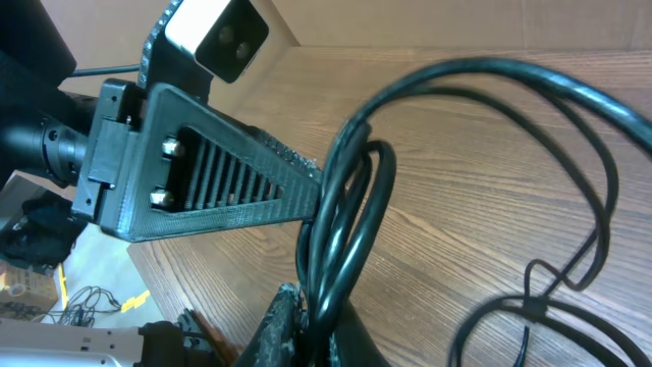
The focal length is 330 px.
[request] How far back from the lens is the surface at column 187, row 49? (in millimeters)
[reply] ~163 mm
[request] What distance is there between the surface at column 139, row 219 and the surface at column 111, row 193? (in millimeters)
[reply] ~18 mm
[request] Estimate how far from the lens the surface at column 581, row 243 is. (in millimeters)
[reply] ~393 mm
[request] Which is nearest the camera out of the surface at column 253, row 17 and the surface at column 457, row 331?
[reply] The surface at column 253, row 17
